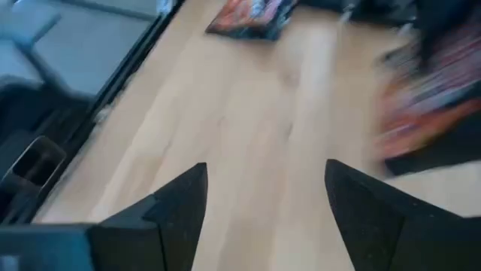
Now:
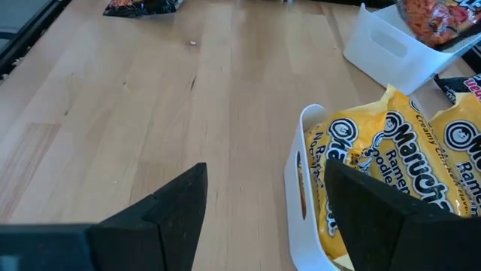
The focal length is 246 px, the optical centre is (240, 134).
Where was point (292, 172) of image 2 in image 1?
out of view
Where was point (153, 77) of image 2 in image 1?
[250, 116]
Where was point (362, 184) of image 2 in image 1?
on the gripper
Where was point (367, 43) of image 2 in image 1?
out of view
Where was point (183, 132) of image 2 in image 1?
[276, 187]
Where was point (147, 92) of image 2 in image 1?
[243, 134]
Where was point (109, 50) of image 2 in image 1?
[208, 77]
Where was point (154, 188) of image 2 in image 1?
[245, 249]
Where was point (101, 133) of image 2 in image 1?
hidden
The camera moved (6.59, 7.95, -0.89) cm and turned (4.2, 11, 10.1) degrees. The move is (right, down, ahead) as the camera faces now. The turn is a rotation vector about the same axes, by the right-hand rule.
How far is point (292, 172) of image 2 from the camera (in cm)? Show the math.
Match in image 1: out of view, so can't triangulate
Estimated depth ≈ 23.1 cm
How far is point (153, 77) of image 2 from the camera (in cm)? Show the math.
Match in image 1: (250, 116)
Lens distortion: small
Corrected for the turn = (250, 116) rotated by (-4.2, -11, -10.1) degrees = (201, 137)
Disparity in y = 137 - 77 = 60 px
Pixels from centre = 137 - 134 = 3 px
Depth = (focal length × move down - pixels from centre × move ahead) / disparity = (246 × 7.95 - 3 × (-0.89)) / 60 = (1955.7 - (-2.67)) / 60 = 1958.37 / 60 = 32.6 cm
